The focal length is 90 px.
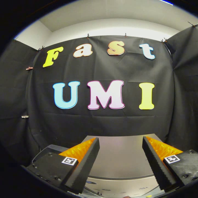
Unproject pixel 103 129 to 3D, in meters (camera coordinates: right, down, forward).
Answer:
(0.035, 0.357, 0.866)

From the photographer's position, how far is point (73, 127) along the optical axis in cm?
90.4

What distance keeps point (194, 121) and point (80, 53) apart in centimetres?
147.9

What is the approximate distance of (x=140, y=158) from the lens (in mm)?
222

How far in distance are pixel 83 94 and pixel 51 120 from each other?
1.723 feet

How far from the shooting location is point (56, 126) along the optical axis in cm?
92.3

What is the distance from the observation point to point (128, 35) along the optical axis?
2.896 feet

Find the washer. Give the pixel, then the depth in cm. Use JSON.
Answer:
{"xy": [118, 156], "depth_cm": 25.9}

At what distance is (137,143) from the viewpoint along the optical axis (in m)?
0.34

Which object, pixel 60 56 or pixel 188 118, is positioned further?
pixel 60 56

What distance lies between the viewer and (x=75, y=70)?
36.46 inches

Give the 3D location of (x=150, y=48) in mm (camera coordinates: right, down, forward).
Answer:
(590, -752, 826)

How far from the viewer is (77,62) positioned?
0.93 m

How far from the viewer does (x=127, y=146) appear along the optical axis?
0.33m

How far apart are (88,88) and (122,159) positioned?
0.78 meters

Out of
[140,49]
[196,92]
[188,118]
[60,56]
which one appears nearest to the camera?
[196,92]

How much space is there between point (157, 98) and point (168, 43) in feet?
3.07

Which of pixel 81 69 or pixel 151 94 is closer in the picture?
pixel 151 94
